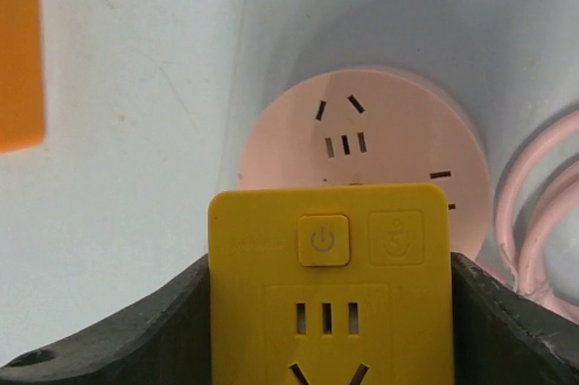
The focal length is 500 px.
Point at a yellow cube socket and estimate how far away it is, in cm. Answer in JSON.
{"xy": [332, 343], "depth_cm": 11.5}
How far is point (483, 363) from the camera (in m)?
0.105
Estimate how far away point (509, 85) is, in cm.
20.0
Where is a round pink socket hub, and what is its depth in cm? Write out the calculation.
Location: (363, 127)
Edge pixels: (264, 112), (490, 179)
Size in the image = sqrt((490 - 264)**2 + (179 - 112)**2) = 236 px
Real size ~ 9.0 cm
Distance from the camera = focal length * real size / size in the image = 500 * 9.0 / 236 = 19.1 cm
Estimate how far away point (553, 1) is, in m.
0.187
